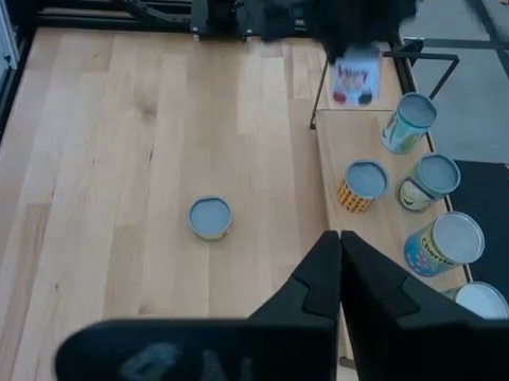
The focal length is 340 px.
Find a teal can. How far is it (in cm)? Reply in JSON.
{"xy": [415, 114], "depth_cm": 53.1}
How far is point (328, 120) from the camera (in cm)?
60.4
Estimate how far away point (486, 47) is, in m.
2.135
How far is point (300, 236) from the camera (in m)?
0.552
